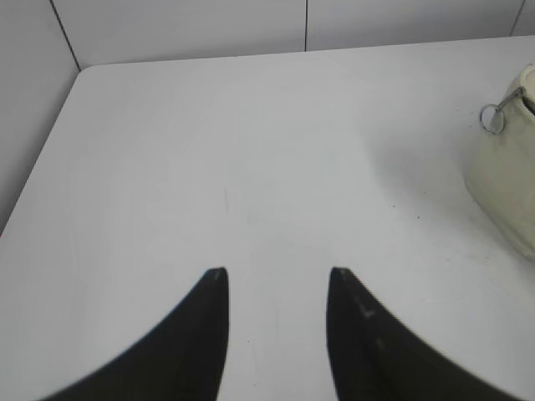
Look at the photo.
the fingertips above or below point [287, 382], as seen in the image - above
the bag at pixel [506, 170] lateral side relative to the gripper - right
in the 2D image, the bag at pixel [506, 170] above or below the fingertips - above
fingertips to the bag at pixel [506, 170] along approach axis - 27.2 centimeters
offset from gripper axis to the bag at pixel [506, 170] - right by 22.0 centimeters and down by 5.0 centimeters
